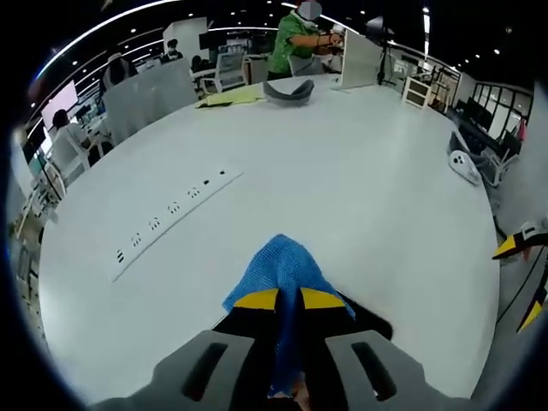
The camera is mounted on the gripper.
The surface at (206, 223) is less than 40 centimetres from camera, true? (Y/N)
Y
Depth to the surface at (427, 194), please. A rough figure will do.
About 28 centimetres
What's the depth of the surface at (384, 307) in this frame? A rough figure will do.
About 16 centimetres
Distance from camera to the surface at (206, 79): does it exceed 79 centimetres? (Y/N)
Y
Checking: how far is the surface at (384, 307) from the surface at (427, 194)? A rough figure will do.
About 25 centimetres
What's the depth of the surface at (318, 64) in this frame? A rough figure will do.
About 113 centimetres
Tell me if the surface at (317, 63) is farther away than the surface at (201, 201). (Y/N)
Y
